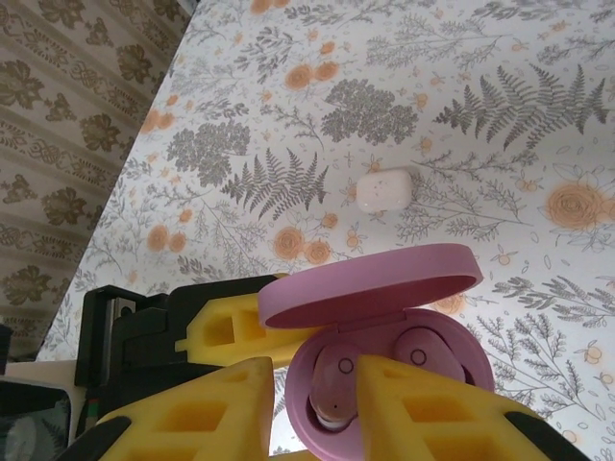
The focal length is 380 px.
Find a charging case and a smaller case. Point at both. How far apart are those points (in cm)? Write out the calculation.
Charging case: at (375, 286), depth: about 8.3 cm
Smaller case: at (384, 189), depth: about 39.7 cm
Gap in the image plane: about 8.5 cm
Depth gap = 39.7 - 8.3 = 31.4 cm
Total distance = sqrt(gap in the image plane^2 + depth gap^2) = sqrt(8.5^2 + 31.4^2) = 32.5 cm
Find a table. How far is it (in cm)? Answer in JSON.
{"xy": [538, 86], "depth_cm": 38.3}
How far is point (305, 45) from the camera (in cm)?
53.4
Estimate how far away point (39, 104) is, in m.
0.568
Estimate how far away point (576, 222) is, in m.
0.335
